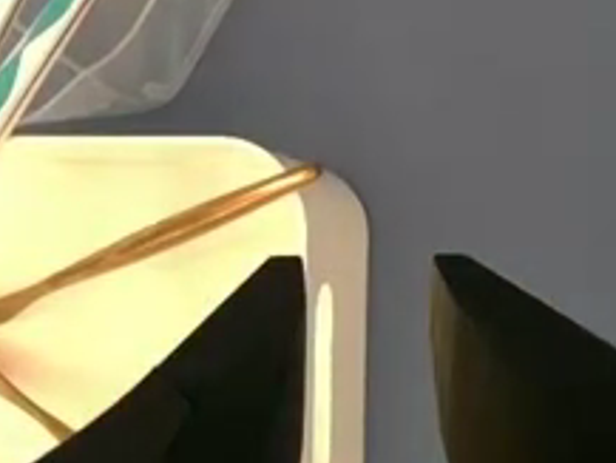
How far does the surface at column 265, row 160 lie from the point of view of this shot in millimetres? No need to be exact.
243 mm
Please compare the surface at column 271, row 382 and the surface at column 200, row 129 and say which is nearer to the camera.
The surface at column 271, row 382
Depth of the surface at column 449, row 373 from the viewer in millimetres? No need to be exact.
97 mm
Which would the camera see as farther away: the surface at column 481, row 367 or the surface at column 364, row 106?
The surface at column 364, row 106
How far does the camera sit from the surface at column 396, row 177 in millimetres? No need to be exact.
312 mm
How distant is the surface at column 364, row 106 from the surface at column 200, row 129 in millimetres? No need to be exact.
63 mm
